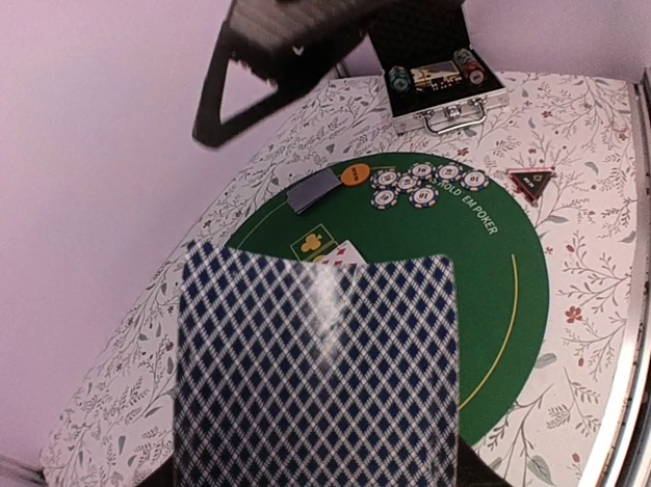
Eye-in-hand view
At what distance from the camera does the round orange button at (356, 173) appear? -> 54.5 cm
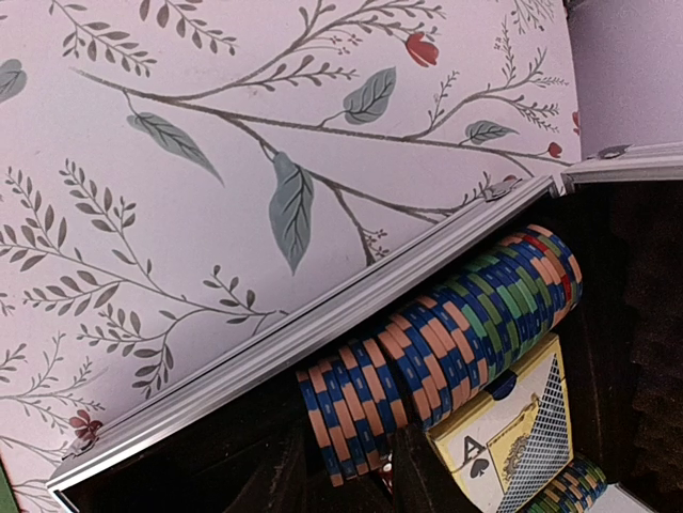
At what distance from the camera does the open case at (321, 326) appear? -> 9.9 cm
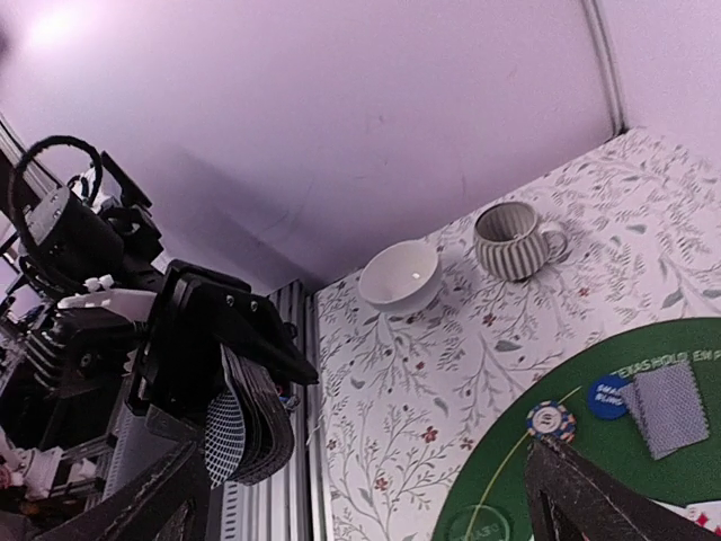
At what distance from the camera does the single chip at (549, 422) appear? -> 31.3 cm
